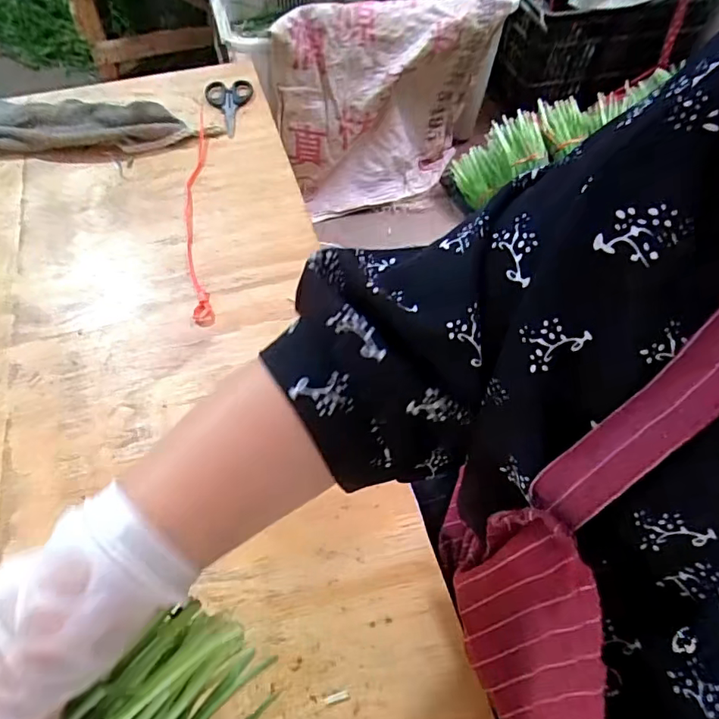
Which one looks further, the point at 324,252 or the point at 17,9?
the point at 17,9

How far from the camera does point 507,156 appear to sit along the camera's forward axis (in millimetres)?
1319

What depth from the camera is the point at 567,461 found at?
21.7 cm

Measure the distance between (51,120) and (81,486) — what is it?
49.9 cm

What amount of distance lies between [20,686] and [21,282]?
0.462 m

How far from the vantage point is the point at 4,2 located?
180.4cm

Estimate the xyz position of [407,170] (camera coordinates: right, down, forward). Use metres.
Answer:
(0.129, -0.515, 1.452)

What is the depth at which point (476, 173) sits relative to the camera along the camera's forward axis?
1.370m

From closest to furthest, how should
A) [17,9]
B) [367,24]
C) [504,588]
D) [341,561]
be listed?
[504,588], [341,561], [367,24], [17,9]

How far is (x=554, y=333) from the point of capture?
20.4 cm

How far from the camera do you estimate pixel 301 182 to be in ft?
4.367

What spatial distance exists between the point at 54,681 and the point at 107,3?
2.371 metres

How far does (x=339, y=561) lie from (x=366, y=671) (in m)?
0.071

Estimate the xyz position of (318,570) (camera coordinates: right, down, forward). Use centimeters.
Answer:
(-3.0, 15.2, 37.7)

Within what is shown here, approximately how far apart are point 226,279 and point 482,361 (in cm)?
36.8

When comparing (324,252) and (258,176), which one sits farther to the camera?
(258,176)

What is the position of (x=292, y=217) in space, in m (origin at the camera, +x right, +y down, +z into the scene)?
(-0.075, -0.157, 0.584)

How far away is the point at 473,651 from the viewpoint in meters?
0.272

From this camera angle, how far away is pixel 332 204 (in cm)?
138.8

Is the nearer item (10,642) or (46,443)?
(10,642)

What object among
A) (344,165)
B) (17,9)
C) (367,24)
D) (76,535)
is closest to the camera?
(76,535)

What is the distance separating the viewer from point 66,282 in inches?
20.55

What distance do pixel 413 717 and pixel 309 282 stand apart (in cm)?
28.0
